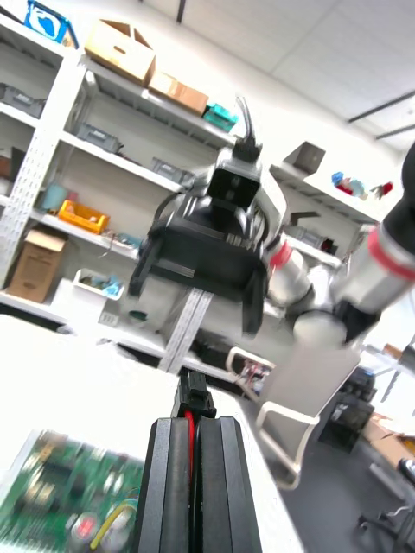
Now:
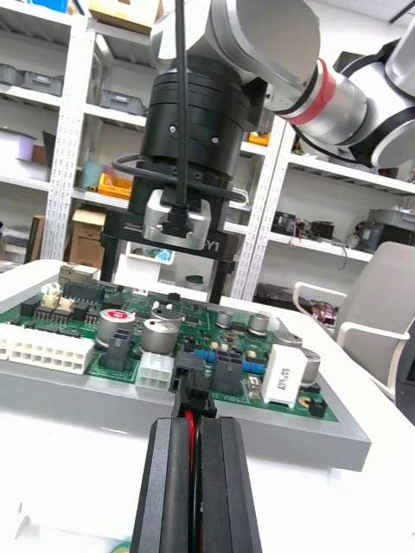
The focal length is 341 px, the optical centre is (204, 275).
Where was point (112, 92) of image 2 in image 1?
[91, 127]
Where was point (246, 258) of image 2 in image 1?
[191, 306]
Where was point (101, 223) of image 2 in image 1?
[54, 248]
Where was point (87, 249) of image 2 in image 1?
[35, 270]
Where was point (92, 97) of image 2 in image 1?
[69, 122]
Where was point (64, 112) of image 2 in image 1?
[39, 134]
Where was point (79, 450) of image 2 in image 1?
out of view
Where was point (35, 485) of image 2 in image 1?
out of view
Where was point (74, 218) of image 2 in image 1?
[27, 238]
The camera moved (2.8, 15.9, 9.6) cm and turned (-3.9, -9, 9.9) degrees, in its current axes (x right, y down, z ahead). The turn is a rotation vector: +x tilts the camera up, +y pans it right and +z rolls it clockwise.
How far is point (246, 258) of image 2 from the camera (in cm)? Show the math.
Match in image 1: (191, 306)
Lens distortion: small
Without the rotation = (191, 306) rotated by (3.9, 9, -9.9) degrees = (248, 280)
Shift in y = 280 - 258 = 22 px
Pixels from centre = 280 - 275 = 5 px
Depth = (focal length * move down - pixels from centre * move ahead) / shift = (341 * 15.9 - 5 * 9.6) / 22 = (5421.9 - 48) / 22 = 5373.9 / 22 = 244.3 cm
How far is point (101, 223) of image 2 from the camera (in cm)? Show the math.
Match in image 1: (54, 248)
Lens distortion: small
Without the rotation = (54, 248) rotated by (3.9, 9, -9.9) degrees = (109, 247)
Shift in y = 247 - 223 = 24 px
Pixels from centre = 247 - 275 = -28 px
Depth = (focal length * move down - pixels from centre * move ahead) / shift = (341 * 15.9 - (-28) * 9.6) / 24 = (5421.9 - (-268.8)) / 24 = 5690.7 / 24 = 237.1 cm
